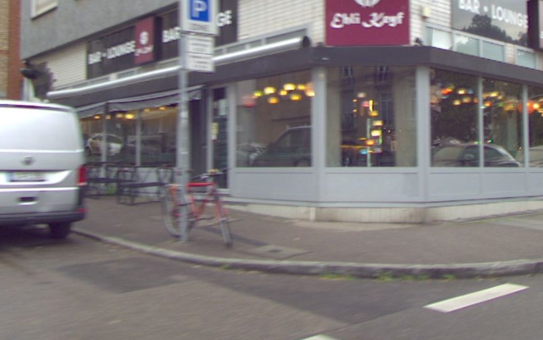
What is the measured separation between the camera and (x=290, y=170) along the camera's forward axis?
10.8 meters

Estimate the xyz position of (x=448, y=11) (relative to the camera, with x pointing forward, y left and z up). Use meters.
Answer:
(11.11, -3.13, 2.68)

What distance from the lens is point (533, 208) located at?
12233mm

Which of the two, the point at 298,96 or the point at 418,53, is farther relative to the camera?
the point at 298,96

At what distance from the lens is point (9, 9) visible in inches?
993

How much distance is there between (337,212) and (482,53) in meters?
4.24

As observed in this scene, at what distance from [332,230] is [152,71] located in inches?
258

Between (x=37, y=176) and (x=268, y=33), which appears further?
(x=268, y=33)

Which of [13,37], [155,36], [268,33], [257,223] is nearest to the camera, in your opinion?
[257,223]

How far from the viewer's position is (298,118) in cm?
1287

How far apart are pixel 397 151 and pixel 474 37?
9.92ft

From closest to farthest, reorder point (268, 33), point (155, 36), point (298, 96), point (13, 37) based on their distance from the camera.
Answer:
point (298, 96) < point (268, 33) < point (155, 36) < point (13, 37)

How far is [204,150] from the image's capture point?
12.3 m

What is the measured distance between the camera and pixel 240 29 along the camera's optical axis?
1222 cm

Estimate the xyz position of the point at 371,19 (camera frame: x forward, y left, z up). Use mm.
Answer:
(10445, -1658, 2396)

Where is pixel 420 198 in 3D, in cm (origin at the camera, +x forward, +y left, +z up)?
(1014, -236, -43)

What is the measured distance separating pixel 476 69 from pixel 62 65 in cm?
1241

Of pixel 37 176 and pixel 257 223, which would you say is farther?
pixel 257 223

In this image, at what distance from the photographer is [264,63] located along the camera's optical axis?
10986 millimetres

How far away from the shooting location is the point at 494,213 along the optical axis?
1138cm

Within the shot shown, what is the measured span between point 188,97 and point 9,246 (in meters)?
5.01

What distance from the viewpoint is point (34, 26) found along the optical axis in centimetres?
1972

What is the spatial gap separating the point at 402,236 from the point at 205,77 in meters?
5.35
